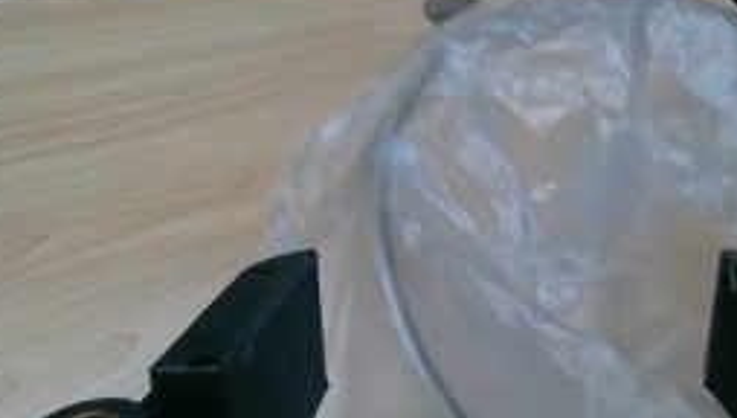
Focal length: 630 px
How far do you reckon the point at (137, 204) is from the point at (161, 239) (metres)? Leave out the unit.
0.023
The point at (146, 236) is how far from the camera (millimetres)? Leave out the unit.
302
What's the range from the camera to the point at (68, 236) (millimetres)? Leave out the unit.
297
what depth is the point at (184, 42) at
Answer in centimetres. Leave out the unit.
38.6
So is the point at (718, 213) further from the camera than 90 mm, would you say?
Yes
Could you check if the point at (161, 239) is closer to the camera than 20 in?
Yes
